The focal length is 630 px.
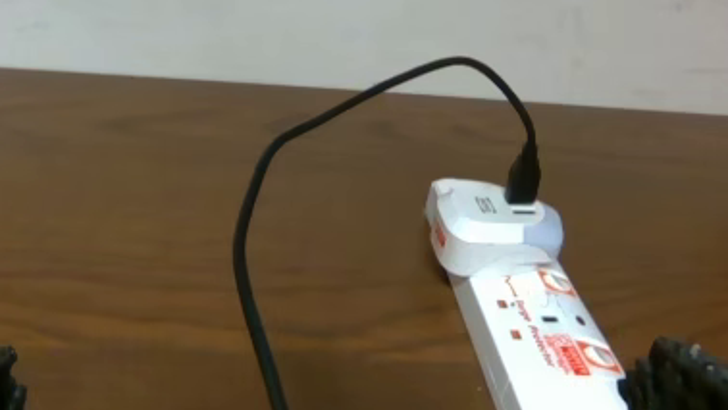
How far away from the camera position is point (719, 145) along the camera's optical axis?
0.610 m

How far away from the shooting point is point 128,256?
0.377 metres

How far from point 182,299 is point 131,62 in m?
0.325

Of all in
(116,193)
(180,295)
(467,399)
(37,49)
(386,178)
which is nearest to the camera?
(467,399)

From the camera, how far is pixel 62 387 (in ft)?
0.952

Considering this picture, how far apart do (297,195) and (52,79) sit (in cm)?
31.7

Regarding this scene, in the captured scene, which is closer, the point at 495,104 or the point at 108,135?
the point at 108,135

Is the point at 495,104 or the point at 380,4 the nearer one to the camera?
the point at 380,4

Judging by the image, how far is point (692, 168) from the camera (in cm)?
56.4

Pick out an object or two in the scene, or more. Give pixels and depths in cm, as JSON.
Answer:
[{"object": "charger", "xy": [522, 179], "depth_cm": 38.1}, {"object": "socket", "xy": [538, 353], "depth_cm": 32.2}, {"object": "white adapter", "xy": [490, 220], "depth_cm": 36.2}]

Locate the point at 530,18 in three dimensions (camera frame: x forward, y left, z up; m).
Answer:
(0.609, -0.159, 0.181)

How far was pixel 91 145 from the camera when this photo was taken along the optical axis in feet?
1.603

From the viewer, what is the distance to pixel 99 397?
11.37 inches

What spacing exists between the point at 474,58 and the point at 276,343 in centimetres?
39.6

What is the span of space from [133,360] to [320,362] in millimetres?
95

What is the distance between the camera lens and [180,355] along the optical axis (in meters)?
0.316

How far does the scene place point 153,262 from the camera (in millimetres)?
376

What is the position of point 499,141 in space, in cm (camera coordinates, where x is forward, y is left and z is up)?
(56.7, -12.0, 5.7)
